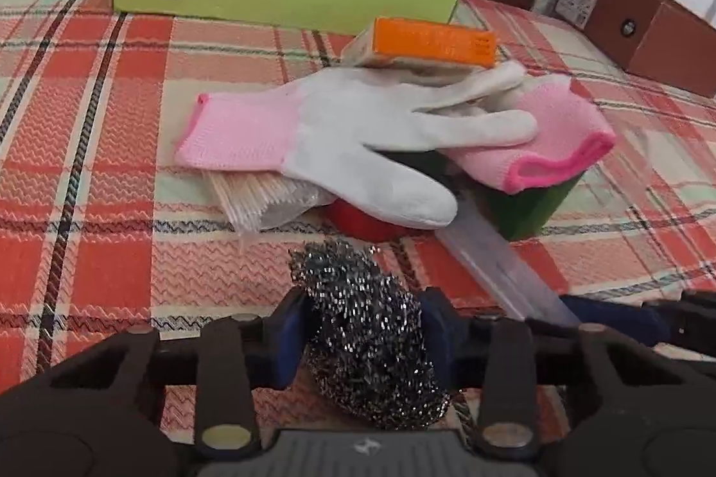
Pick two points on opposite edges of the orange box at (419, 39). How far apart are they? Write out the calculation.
True size ≈ 2.5 cm
Edges: (418, 69), (420, 21)
Size in the image = √((420 − 418)² + (69 − 21)²) = 48 px
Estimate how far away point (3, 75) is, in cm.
23.3
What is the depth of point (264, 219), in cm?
20.8
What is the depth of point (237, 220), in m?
0.205
